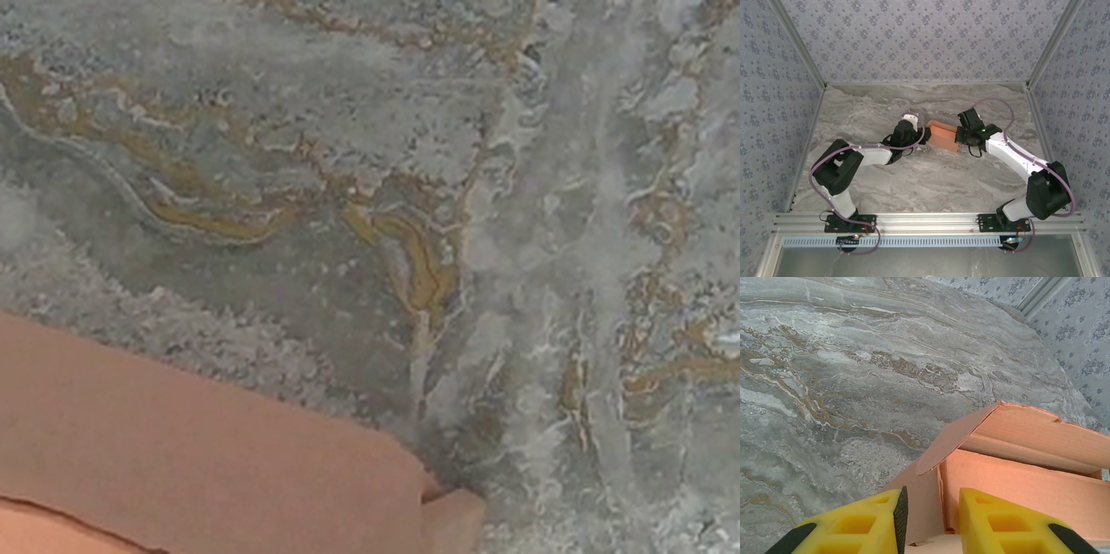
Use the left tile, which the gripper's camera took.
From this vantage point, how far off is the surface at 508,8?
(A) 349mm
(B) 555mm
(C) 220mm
(C) 220mm
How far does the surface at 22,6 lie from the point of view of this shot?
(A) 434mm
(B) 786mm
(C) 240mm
(C) 240mm
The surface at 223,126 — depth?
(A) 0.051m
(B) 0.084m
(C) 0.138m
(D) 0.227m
(D) 0.227m
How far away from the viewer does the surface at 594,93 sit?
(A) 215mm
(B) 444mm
(A) 215mm
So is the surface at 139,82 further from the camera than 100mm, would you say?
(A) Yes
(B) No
(A) Yes
